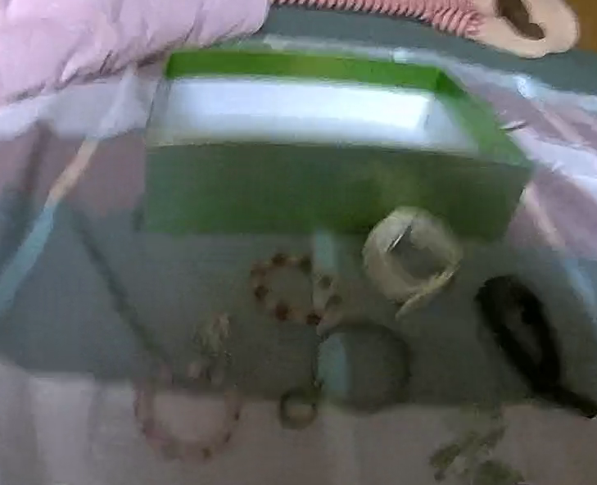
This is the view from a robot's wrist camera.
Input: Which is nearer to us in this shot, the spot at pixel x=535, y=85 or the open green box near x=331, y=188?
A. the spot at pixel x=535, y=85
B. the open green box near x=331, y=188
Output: B.
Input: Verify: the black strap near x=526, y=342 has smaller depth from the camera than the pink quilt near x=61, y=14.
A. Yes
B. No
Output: A.
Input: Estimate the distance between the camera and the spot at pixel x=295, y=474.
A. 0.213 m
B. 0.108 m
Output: A.
